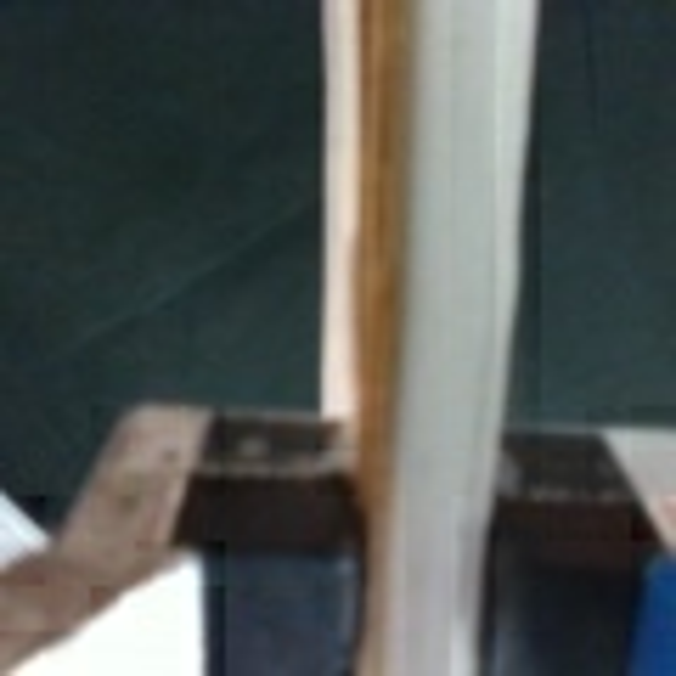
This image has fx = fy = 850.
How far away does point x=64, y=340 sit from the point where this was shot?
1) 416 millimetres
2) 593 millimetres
2
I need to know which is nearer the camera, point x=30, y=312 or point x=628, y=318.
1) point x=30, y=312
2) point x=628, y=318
2
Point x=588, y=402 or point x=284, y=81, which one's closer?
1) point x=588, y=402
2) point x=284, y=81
2
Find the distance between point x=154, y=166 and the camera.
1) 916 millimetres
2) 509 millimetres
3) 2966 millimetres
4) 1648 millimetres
2
